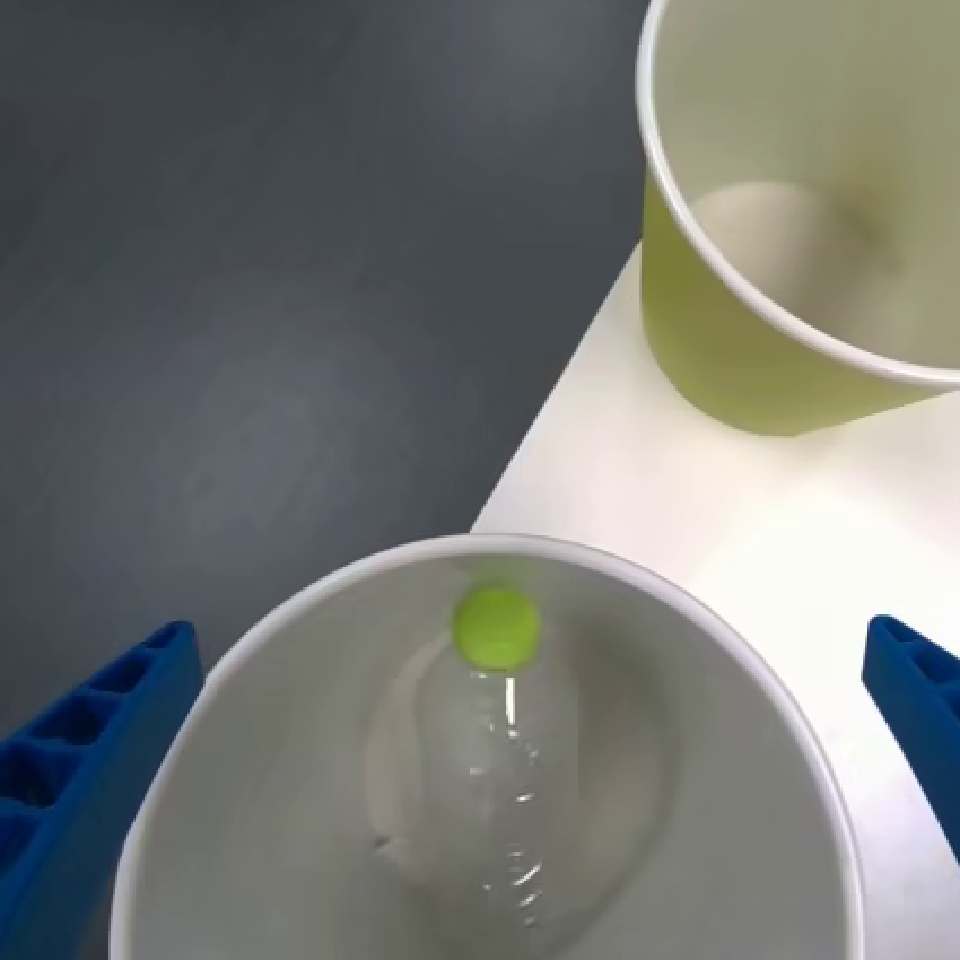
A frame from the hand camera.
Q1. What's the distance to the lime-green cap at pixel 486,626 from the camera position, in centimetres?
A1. 32 cm

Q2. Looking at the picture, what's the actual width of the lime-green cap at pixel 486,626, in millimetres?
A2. 31 mm

